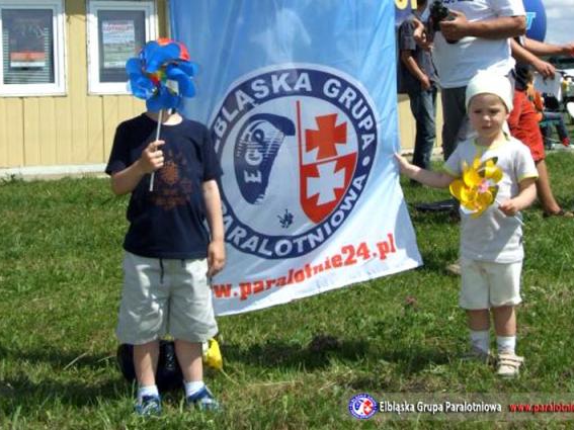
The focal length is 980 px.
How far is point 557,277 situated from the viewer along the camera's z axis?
585 centimetres

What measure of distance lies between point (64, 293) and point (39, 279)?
0.41 meters

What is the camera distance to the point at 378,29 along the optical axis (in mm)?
4387

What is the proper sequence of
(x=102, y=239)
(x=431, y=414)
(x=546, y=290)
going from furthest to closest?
(x=102, y=239)
(x=546, y=290)
(x=431, y=414)

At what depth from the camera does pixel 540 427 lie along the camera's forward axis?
362cm

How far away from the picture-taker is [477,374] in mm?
4136

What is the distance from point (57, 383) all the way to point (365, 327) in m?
1.56

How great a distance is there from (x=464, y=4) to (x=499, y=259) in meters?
2.29

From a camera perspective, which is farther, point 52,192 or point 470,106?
point 52,192

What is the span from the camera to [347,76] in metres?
4.30

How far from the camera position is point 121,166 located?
12.4ft

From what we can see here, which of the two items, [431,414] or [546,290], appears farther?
[546,290]

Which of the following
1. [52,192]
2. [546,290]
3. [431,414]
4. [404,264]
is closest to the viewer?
[431,414]

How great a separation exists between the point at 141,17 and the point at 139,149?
9.47 metres

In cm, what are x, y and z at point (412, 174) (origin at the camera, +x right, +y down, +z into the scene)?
(55, -18, 430)

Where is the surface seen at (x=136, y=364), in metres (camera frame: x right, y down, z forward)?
(-0.60, 0.60, 3.89)

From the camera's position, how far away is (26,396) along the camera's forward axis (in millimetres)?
4016

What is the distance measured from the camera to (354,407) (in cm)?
384

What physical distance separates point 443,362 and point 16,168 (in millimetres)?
8945

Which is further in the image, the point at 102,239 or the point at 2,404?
the point at 102,239

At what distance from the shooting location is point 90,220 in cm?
825

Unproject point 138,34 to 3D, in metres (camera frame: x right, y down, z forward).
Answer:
(-1.96, -2.37, 12.88)

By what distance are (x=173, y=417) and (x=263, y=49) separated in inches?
62.4
